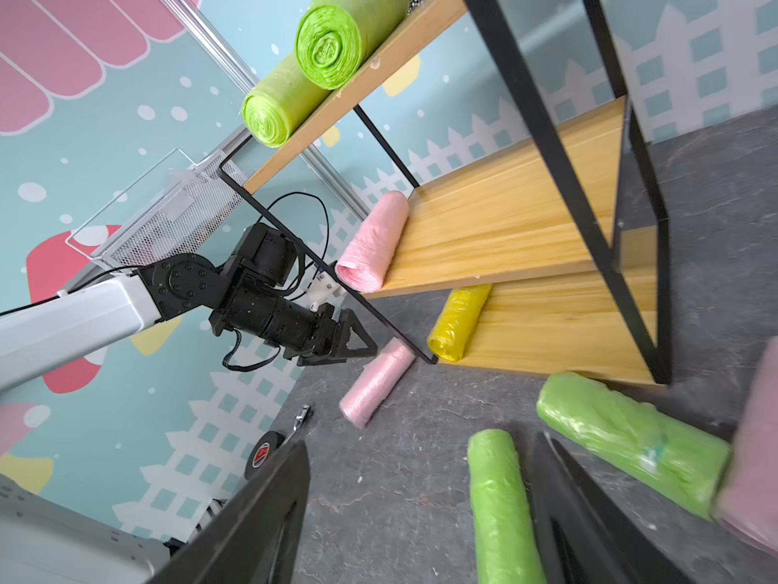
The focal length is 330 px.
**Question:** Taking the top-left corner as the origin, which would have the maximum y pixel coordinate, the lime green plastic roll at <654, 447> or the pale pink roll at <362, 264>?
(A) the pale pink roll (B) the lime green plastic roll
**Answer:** (B) the lime green plastic roll

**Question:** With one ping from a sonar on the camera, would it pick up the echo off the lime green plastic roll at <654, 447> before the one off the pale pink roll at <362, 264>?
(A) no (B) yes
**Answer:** (B) yes

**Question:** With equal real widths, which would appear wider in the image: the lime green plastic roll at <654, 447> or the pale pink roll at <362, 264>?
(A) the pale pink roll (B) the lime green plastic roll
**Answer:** (B) the lime green plastic roll

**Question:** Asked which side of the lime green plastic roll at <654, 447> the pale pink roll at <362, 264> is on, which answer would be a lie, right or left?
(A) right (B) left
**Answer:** (A) right

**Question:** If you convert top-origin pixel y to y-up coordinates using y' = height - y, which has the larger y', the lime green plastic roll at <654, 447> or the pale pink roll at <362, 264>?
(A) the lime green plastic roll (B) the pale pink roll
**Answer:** (B) the pale pink roll

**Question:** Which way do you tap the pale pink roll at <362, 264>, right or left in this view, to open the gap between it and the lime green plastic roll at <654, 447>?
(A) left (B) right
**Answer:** (A) left

